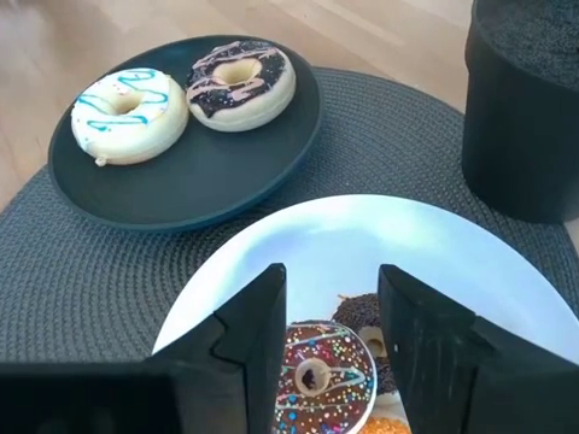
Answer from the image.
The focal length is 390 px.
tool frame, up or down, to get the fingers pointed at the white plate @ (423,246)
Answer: down
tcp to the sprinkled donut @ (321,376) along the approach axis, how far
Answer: roughly 2.7 centimetres
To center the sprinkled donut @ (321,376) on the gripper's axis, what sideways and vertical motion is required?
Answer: 0.3 centimetres left / 5.9 centimetres down
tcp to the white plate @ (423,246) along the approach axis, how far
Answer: roughly 10.5 centimetres
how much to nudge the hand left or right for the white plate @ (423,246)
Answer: 5.8 centimetres right
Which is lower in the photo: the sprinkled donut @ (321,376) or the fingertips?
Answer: the sprinkled donut @ (321,376)
